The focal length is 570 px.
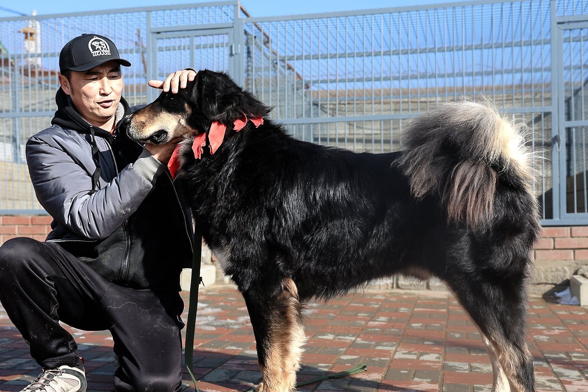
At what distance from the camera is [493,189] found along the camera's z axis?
2.55 metres

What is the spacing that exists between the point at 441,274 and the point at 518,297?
1.16 ft

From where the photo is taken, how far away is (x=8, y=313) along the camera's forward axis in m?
2.88

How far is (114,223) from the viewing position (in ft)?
9.32

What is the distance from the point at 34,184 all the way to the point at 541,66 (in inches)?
226

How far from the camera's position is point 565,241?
6459 millimetres

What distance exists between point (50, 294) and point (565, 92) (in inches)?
241

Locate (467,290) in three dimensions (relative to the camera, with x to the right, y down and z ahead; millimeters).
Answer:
(785, 424, 2565)

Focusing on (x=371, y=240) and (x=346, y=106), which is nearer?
(x=371, y=240)

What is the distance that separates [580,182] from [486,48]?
196 cm

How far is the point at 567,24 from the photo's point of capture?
6.64 meters

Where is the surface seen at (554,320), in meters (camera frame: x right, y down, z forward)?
(2.34, 1.11, 5.07)

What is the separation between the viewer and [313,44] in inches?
282

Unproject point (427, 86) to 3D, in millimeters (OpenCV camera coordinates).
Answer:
(1594, -1314, 6912)

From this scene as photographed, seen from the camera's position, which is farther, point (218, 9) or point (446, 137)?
point (218, 9)

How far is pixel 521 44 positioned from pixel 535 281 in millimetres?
2728

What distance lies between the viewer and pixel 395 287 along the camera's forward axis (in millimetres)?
6843

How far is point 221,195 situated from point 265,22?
195 inches

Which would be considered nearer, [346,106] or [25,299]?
[25,299]

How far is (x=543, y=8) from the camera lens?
665cm

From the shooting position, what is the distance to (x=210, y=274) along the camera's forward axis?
7.16 m
